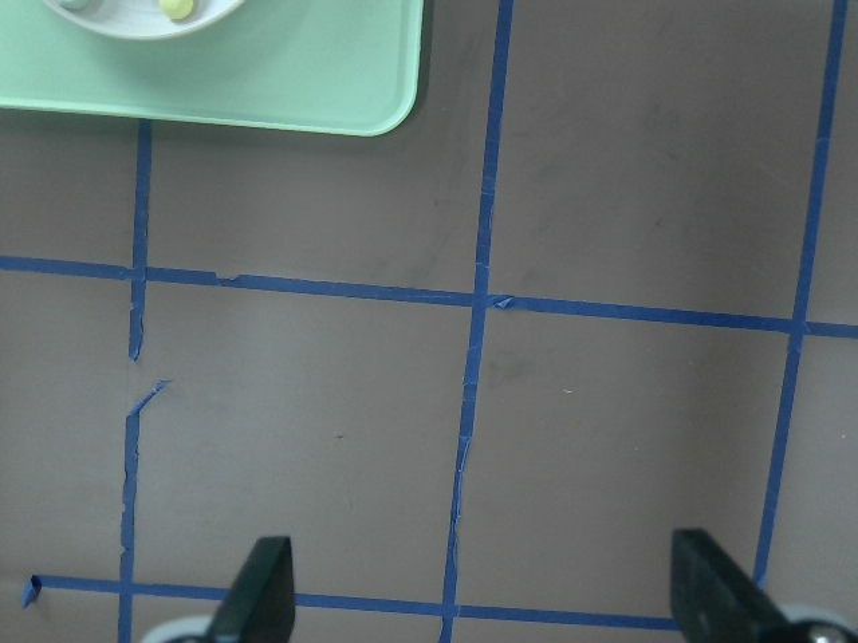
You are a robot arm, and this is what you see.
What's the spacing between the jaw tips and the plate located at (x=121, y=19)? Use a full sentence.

The distance separating the plate located at (x=121, y=19) from the fingertips is 17 inches.

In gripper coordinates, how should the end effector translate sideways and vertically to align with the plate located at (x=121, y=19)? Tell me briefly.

Go 9 inches left and 9 inches up.

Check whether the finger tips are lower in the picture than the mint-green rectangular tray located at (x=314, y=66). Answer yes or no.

Yes.

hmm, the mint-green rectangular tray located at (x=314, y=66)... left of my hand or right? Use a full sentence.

To grasp the mint-green rectangular tray located at (x=314, y=66), the jaws have to slide left.

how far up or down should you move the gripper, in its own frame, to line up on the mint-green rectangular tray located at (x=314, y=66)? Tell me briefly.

Go 8 inches up.

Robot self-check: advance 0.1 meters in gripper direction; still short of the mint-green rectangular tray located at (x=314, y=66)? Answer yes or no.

yes

